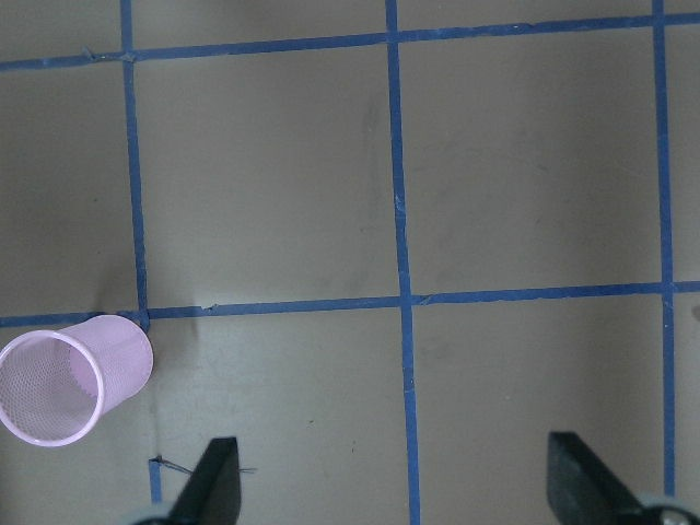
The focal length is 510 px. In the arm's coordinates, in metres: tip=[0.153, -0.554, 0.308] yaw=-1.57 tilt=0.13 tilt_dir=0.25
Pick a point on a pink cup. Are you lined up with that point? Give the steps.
Pink cup: pixel (63, 377)
Where the gripper would land: (377, 328)
Error right in the picture ~ -0.289 m
Error up in the picture ~ -0.038 m
Picture right, in the arm's axes = (cos(yaw), sin(yaw)) = (cos(-1.57), sin(-1.57)) = (0.001, -1.000)
Picture up, in the arm's axes = (-sin(yaw), cos(yaw)) = (1.000, 0.001)
Move = error right * picture right + error up * picture up = -0.289 * (0.001, -1.000) + (-0.038) * (1.000, 0.001) = (-0.038, 0.289) m
New position = tip + move = (0.153, -0.554) + (-0.038, 0.289) = (0.115, -0.265) m
Length of the move = sqrt((-0.038)**2 + 0.289**2) = 0.291 m
Lined up (within 0.02 m)? 0.291 >= 0.02, so no
